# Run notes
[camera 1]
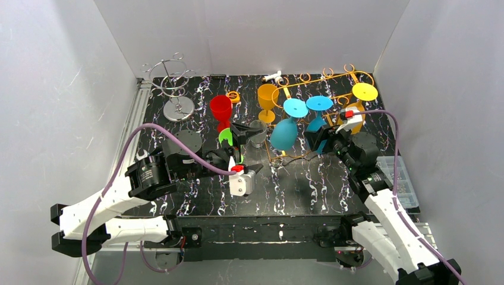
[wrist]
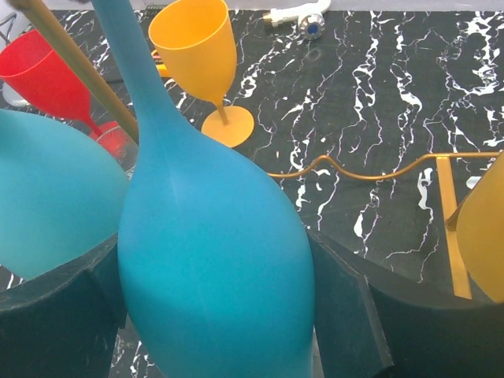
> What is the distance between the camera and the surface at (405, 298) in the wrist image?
About 68 mm.
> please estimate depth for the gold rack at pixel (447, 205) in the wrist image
About 319 mm.
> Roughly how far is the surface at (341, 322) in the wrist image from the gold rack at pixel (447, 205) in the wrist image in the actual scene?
About 273 mm.
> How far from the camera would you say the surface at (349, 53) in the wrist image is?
About 504 mm.
